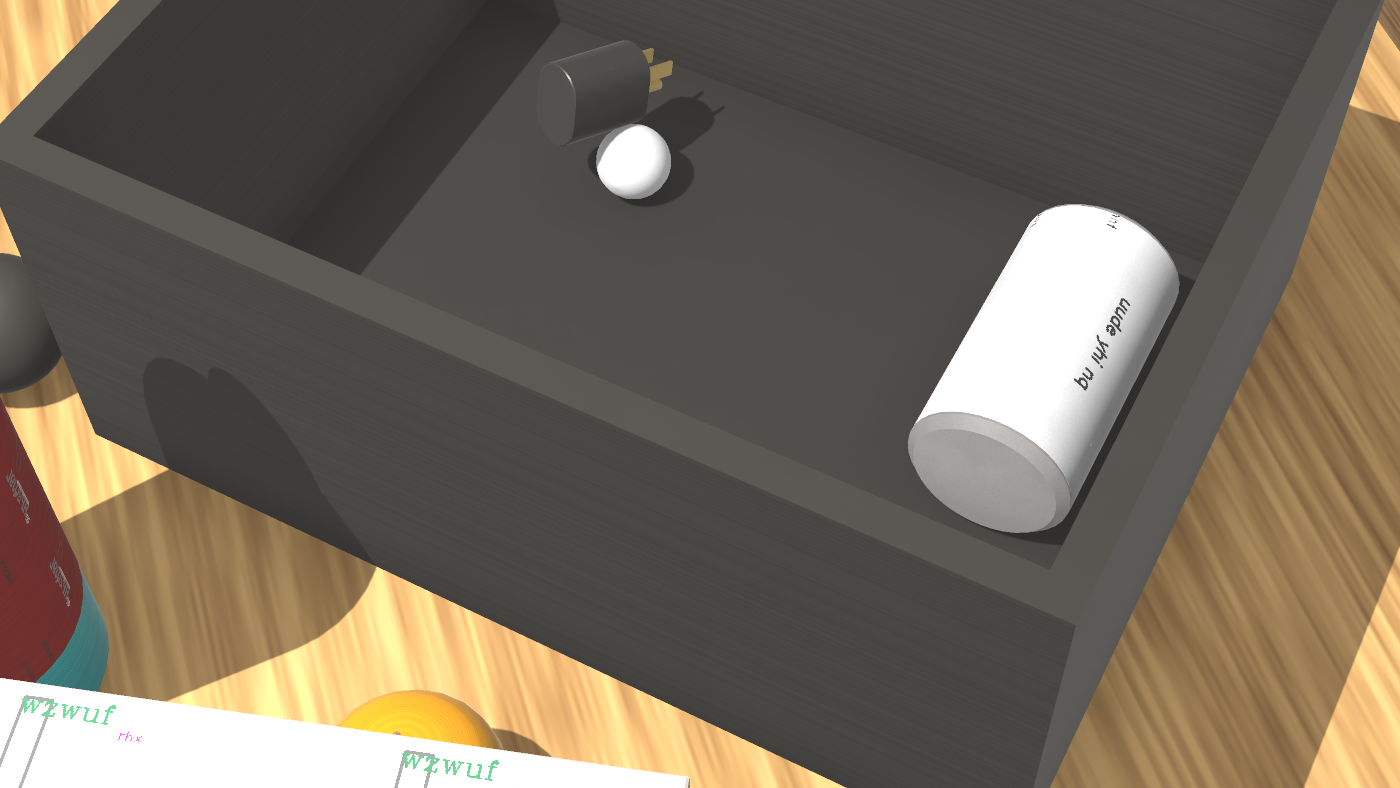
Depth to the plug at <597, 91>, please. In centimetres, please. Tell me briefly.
The distance between the lens and the plug at <597, 91> is 88.9cm.
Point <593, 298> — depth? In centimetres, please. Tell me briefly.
In this image, the depth of point <593, 298> is roughly 90.2cm.
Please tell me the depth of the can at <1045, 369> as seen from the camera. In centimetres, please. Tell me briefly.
Along the camera's viewing axis, the can at <1045, 369> is 79.6cm out.
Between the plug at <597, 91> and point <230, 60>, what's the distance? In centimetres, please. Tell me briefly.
The distance separating the plug at <597, 91> and point <230, 60> is roughly 15.2cm.
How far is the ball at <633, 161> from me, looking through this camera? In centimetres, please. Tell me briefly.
The range from the camera to the ball at <633, 161> is 90.9cm.
